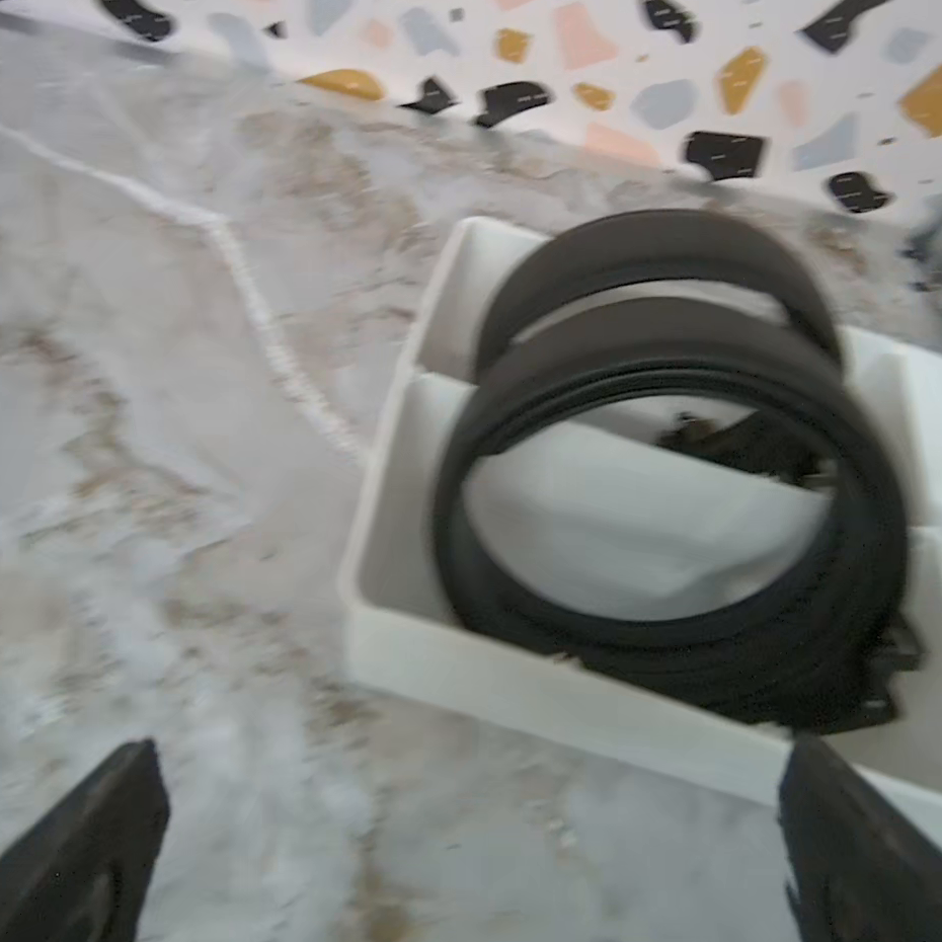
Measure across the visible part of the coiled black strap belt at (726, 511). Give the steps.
Physical span ~ 14.1 cm
Edges: (457, 421), (906, 572)
Span in pixels = sqrt((906 - 457)**2 + (572 - 421)**2) = 474 px
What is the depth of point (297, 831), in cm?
21.9
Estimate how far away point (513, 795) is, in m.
0.235
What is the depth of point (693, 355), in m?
0.178
